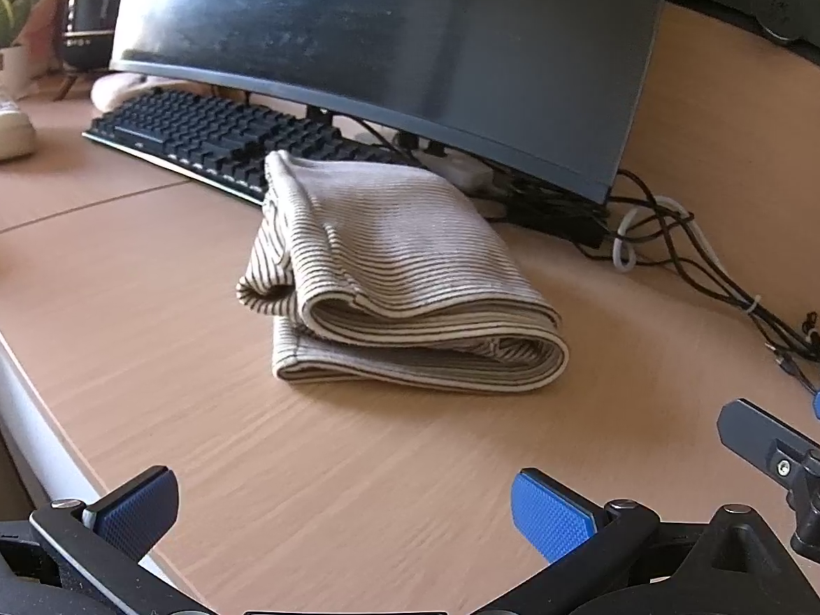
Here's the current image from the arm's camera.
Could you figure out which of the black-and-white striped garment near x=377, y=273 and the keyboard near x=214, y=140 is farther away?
the keyboard
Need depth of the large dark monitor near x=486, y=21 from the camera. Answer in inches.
13.8 inches
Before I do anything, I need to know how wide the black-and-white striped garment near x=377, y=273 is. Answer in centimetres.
15.9 centimetres
